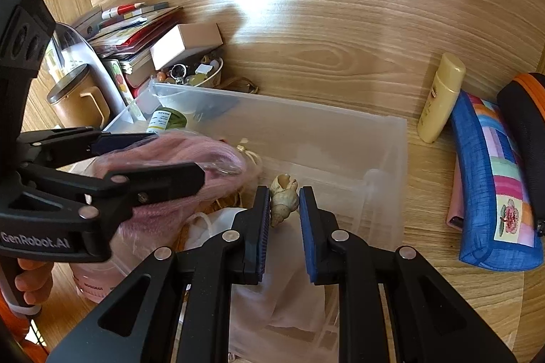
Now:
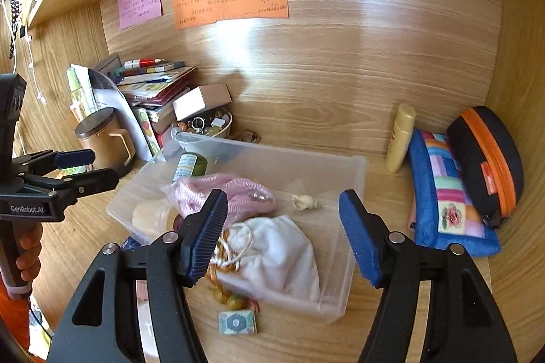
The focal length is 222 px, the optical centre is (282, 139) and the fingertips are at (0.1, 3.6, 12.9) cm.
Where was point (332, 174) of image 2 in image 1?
[357, 139]
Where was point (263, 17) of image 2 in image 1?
out of view
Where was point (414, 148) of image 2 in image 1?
[459, 113]
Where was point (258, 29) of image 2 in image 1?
out of view
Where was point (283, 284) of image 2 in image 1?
[272, 311]
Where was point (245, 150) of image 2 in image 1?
[238, 105]
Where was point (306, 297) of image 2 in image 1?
[305, 324]
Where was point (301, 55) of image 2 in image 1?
out of view
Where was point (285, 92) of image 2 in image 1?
[290, 29]
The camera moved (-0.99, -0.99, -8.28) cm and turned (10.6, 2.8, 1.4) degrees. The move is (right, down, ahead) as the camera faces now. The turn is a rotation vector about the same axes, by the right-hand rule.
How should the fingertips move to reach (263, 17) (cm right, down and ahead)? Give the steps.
Same point in image 1: out of view, so can't triangulate
Depth ≈ 28.2 cm
Right of the camera ≈ -2.7 cm
Down from the camera ≈ -17.5 cm
From the fingertips = (right, down, depth) - fingertips = (-2.7, -17.5, 28.2) - (0.1, 3.6, 12.9) = (-2.8, -21.1, 15.3) cm
Between the fingers? no
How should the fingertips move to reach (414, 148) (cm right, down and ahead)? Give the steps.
Same point in image 1: (459, 113)
Lens distortion: too large to triangulate
Depth ≈ 26.3 cm
Right of the camera ≈ 18.0 cm
Down from the camera ≈ 1.2 cm
From the fingertips = (right, down, depth) - fingertips = (18.0, 1.2, 26.3) - (0.1, 3.6, 12.9) = (17.9, -2.4, 13.4) cm
Between the fingers? no
